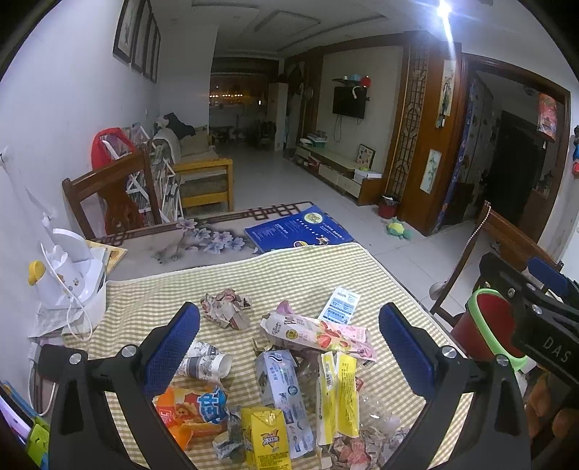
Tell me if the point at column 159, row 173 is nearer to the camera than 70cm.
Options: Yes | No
No
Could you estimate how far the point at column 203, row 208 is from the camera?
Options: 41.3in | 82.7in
82.7in
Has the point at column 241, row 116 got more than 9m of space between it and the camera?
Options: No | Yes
No
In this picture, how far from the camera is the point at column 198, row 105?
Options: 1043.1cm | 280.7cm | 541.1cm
280.7cm
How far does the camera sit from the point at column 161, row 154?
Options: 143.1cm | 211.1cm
143.1cm
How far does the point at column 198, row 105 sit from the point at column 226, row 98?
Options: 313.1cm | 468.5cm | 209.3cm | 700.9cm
209.3cm
